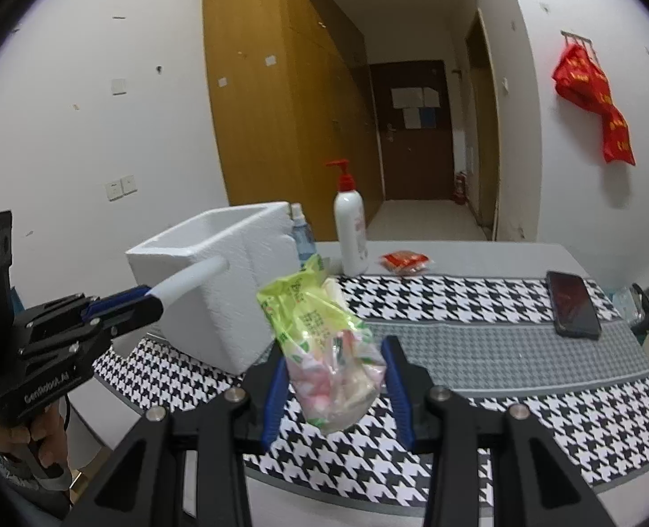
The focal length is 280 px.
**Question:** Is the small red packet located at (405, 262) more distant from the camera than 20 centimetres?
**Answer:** yes

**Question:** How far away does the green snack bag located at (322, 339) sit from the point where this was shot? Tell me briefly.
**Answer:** About 10.8 centimetres.

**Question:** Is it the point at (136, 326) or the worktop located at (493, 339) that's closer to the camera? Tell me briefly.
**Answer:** Should be the point at (136, 326).

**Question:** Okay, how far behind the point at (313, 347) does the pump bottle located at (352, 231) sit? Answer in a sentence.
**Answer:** The pump bottle located at (352, 231) is farther by 34.0 centimetres.

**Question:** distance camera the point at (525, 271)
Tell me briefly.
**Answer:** Roughly 39.5 centimetres.

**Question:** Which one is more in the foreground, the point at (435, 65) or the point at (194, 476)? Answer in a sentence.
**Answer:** It looks like the point at (194, 476) is nearer.

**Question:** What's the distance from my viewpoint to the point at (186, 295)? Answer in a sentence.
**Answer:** I'd estimate 26.3 centimetres.

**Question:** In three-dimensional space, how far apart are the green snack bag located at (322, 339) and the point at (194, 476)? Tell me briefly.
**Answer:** Roughly 22.1 centimetres in a straight line.

